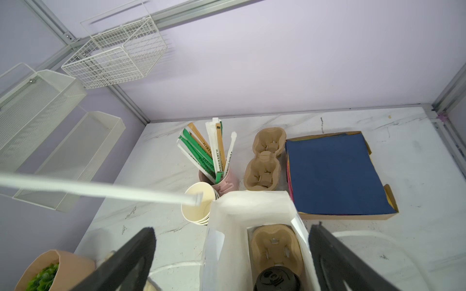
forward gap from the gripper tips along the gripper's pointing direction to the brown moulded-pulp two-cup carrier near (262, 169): 0.358 meters
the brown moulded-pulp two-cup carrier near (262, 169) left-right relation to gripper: right
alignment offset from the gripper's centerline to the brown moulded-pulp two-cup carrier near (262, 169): 0.099 meters to the right, then 0.209 meters down
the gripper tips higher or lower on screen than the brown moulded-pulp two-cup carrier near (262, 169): lower
